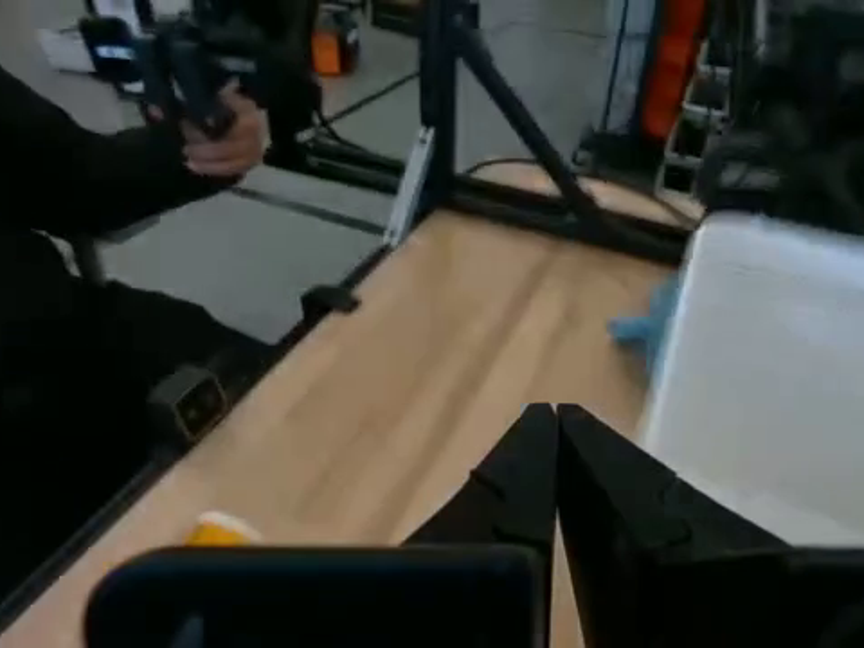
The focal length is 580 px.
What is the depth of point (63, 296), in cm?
69.2
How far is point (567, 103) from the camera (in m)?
3.04
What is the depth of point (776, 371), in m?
0.37
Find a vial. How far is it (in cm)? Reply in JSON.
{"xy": [224, 528], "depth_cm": 38.5}
